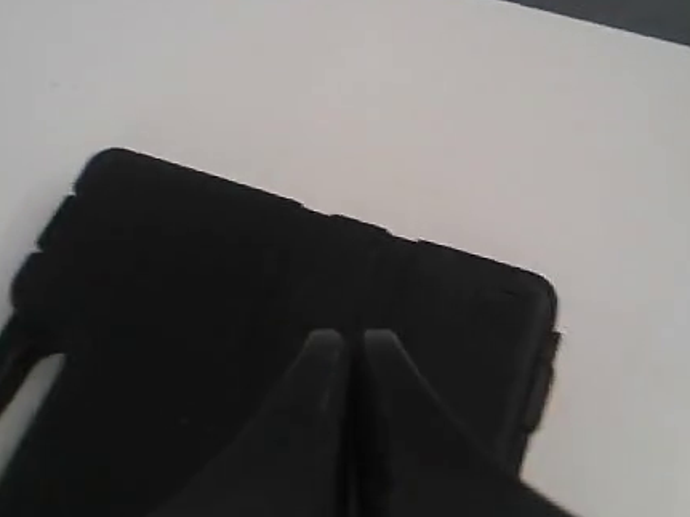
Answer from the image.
Q: distance between the case located at (196, 298) and the surface at (644, 173)? Use a full sentence.
Answer:
The Euclidean distance from the case located at (196, 298) to the surface at (644, 173) measures 23.0 cm.
Is the surface at (644, 173) or is the case located at (196, 298) the farther one from the camera? Use a full sentence.
Answer:
Of the surface at (644, 173) and the case located at (196, 298), the one with the larger depth is the surface at (644, 173).
Give the 3D distance separating the surface at (5, 237) and the surface at (277, 61). Use a full sentence.
Answer:
The distance separating the surface at (5, 237) and the surface at (277, 61) is roughly 16.8 cm.
